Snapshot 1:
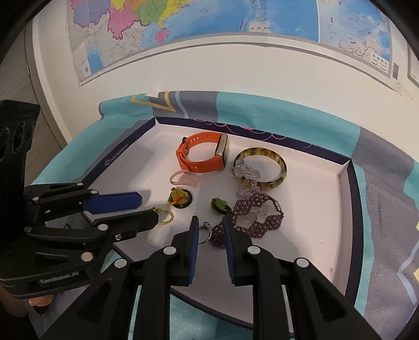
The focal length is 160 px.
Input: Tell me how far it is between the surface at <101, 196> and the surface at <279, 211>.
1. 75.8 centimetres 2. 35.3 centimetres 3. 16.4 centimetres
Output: 3
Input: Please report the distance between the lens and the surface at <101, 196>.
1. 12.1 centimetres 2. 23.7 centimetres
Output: 1
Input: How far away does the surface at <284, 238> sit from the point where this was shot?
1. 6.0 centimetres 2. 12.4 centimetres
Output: 2
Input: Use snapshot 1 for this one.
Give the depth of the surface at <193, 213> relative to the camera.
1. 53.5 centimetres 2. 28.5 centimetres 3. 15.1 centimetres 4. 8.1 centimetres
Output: 3
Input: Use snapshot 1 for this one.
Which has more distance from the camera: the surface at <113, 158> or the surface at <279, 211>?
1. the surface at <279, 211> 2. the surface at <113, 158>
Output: 2
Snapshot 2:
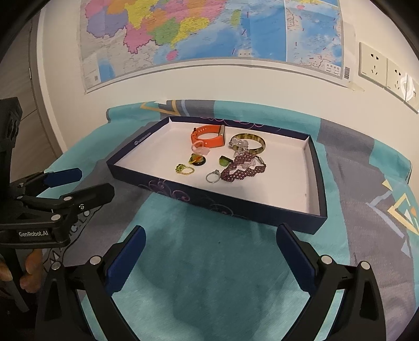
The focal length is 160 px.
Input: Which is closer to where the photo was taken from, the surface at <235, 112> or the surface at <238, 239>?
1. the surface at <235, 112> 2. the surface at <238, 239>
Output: 2
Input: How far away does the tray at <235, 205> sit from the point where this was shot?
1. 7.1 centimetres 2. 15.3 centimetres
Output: 2
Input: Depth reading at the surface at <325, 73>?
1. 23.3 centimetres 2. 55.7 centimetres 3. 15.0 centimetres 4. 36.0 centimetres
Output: 1
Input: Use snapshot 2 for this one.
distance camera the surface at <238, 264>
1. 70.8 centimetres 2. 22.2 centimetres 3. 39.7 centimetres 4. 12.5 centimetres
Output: 4
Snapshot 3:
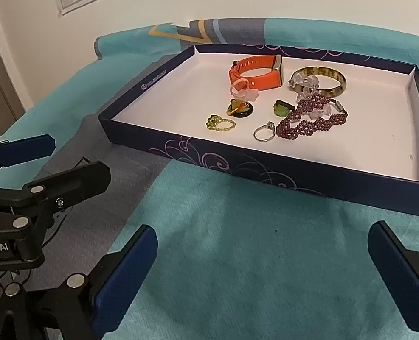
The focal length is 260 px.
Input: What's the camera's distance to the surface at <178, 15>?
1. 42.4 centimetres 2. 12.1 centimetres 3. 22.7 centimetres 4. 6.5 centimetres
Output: 1
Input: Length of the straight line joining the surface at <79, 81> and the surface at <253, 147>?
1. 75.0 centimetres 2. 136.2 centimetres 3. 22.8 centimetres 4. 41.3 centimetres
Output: 4
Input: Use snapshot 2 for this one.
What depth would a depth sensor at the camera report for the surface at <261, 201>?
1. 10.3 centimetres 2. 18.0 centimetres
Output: 2
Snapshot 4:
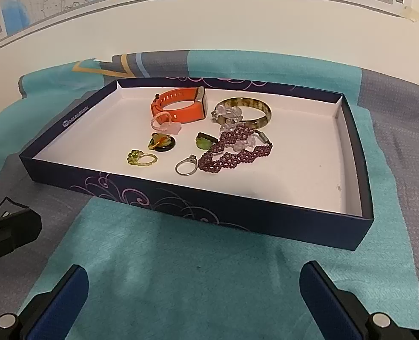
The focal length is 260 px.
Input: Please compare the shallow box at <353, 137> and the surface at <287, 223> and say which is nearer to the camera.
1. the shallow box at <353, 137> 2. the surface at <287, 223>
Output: 2
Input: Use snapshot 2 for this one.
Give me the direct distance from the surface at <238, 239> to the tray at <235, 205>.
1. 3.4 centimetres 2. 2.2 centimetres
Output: 1
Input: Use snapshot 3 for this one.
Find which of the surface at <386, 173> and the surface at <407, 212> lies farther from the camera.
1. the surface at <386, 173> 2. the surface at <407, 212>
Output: 1
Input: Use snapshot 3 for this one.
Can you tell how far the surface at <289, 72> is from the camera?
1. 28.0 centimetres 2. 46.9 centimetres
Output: 1
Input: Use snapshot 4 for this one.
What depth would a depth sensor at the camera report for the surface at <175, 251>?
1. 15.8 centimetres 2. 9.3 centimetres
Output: 1
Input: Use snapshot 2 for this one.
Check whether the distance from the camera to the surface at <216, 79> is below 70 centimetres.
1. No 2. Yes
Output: 2
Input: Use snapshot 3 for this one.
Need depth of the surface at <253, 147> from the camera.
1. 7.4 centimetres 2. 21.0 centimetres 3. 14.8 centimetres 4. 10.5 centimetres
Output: 2
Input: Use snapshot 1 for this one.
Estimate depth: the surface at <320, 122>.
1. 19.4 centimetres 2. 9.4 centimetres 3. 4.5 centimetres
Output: 1
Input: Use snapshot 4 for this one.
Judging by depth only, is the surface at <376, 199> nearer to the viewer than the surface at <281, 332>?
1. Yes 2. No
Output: 2
